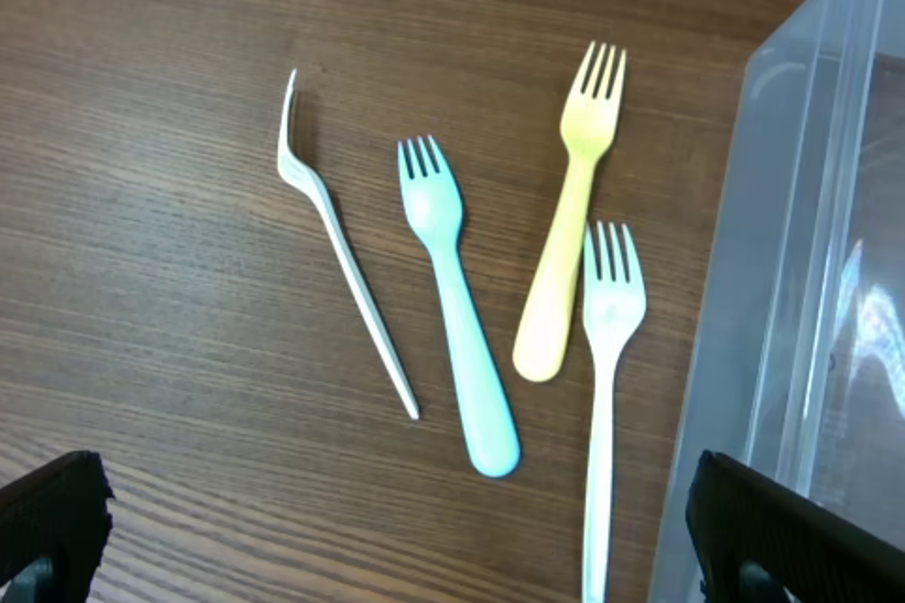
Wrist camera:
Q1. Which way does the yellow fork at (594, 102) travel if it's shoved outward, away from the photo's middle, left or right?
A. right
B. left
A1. A

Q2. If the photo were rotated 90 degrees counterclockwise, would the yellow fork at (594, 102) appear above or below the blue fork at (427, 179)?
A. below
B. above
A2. B

